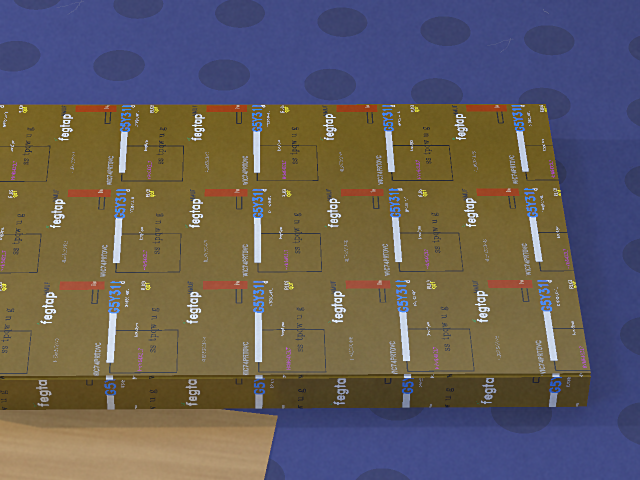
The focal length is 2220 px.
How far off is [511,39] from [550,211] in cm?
14.2

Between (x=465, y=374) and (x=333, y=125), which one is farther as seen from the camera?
(x=333, y=125)

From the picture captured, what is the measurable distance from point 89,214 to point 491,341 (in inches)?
6.79

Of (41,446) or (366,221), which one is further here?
(366,221)

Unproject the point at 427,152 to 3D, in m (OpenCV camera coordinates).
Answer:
(0.045, -0.036, 0.926)

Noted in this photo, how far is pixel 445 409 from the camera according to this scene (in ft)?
2.752

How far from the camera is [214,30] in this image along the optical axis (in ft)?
3.336

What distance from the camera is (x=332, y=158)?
3.025 feet

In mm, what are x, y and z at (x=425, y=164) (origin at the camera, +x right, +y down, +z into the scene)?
(44, -31, 920)

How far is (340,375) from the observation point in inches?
32.58

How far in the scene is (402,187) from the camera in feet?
2.982

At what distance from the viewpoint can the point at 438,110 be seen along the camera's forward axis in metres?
0.948

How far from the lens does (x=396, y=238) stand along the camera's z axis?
885 millimetres

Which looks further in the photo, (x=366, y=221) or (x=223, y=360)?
(x=366, y=221)

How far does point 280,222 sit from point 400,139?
0.073 meters

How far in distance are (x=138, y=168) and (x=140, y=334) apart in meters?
0.099

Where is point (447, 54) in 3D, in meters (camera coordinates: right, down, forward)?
(0.058, -0.084, 1.007)

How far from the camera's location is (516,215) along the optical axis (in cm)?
89.7

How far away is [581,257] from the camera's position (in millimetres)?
905

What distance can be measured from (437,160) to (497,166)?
25mm
